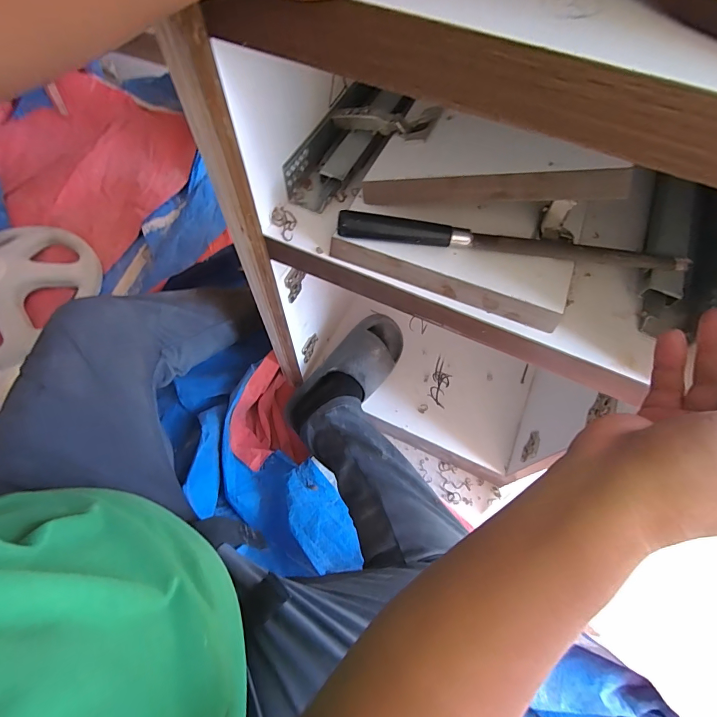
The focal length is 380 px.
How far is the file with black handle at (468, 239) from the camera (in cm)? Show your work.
Opposite edges: (337, 223), (690, 263)
Physical size ≈ 34.3 cm
Apparent size = sqrt((690 - 337)^2 + (263 - 223)^2) = 355 px
Distance = focal length * physical size / apparent size = 380 * 34.3 / 355 = 36.7 cm
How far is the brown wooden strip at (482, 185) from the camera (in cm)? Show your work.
Opposite edges: (363, 196), (632, 184)
Physical size ≈ 24.0 cm
Apparent size = sqrt((632 - 363)^2 + (196 - 184)^2) = 269 px
Distance = focal length * physical size / apparent size = 380 * 24.0 / 269 = 33.9 cm
